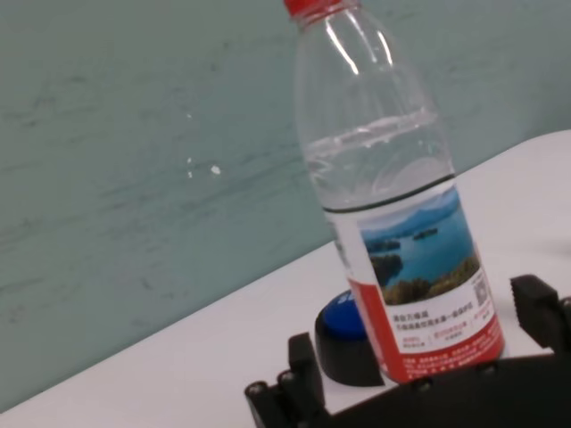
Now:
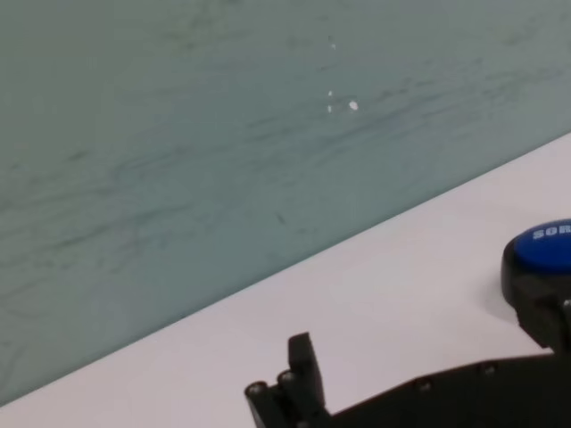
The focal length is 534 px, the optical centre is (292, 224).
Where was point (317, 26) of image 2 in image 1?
[169, 98]
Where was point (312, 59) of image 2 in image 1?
[167, 129]
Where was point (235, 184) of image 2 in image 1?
[90, 254]
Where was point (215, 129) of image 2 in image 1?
[65, 202]
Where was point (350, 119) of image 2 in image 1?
[212, 184]
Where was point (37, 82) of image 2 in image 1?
out of view
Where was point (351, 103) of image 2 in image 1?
[213, 168]
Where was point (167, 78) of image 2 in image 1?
[9, 156]
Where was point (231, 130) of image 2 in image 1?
[83, 202]
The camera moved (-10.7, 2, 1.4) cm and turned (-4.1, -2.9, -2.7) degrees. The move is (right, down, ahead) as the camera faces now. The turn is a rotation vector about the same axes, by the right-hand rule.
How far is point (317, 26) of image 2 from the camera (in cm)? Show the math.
In image 1: (169, 98)
Lens distortion: small
With the camera's turn undone = (169, 98) rotated by (4.1, 2.9, 2.7) degrees = (202, 53)
Parallax in x = 202 - 317 = -115 px
Pixels from centre = 202 - 292 = -90 px
Depth = (focal length * move right - pixels from centre * move ahead) / parallax = (534 * (-10.7) - (-90) * 1.4) / (-115) = (-5713.8 - (-126)) / (-115) = -5587.8 / (-115) = 48.6 cm
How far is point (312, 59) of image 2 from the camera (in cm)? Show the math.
In image 1: (167, 129)
Lens distortion: small
With the camera's turn undone = (167, 129) rotated by (4.1, 2.9, 2.7) degrees = (199, 85)
Parallax in x = 199 - 312 = -113 px
Pixels from centre = 199 - 292 = -93 px
Depth = (focal length * move right - pixels from centre * move ahead) / parallax = (534 * (-10.7) - (-93) * 1.4) / (-113) = (-5713.8 - (-130.2)) / (-113) = -5583.6 / (-113) = 49.4 cm
